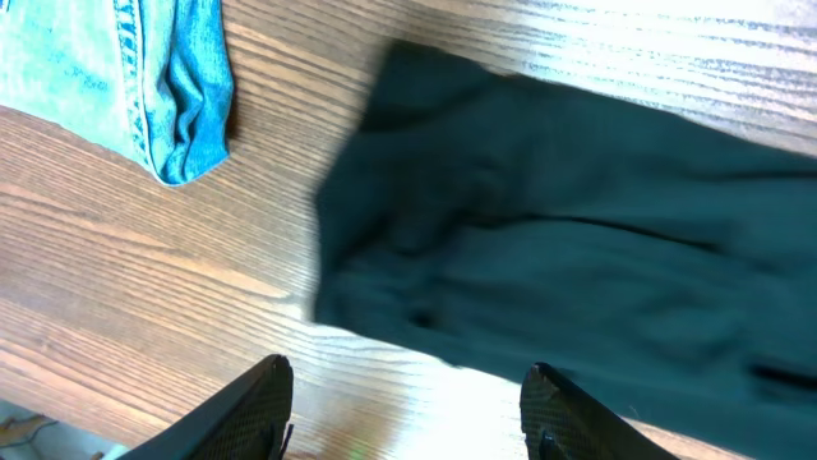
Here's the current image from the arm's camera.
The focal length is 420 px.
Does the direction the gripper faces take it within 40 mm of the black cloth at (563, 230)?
No
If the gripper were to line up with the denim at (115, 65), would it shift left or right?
That's left.
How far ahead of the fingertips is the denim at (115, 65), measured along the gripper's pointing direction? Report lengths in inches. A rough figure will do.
6 in ahead.
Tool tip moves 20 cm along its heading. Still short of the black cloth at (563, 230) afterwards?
No
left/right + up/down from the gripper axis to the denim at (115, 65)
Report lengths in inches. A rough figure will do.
Move the gripper 6 in to the left and 2 in up.
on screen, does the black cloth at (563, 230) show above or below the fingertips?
In the picture, the black cloth at (563, 230) is above the fingertips.
